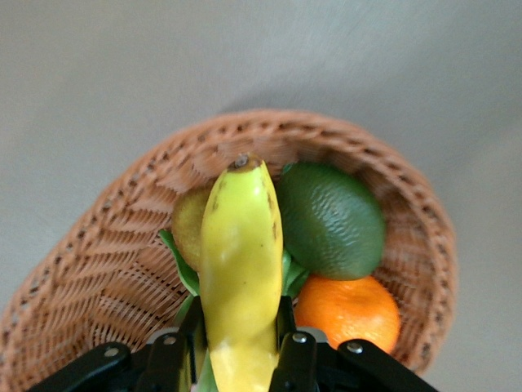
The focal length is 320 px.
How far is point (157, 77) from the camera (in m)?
0.233
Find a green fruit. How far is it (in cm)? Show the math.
Pixel: (334, 226)
Edge pixels: (323, 164), (341, 279)
Apparent span = sqrt((341 - 323)^2 + (279 - 164)^2) = 116 px
Real span ≈ 7.2 cm
Depth = focal length * real span / apparent span = 320 * 7.2 / 116 = 19.9 cm
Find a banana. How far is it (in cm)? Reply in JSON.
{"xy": [241, 232], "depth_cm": 12.4}
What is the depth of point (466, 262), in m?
0.272
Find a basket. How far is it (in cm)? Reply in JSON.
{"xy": [108, 285], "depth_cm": 25.1}
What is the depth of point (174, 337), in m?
0.118
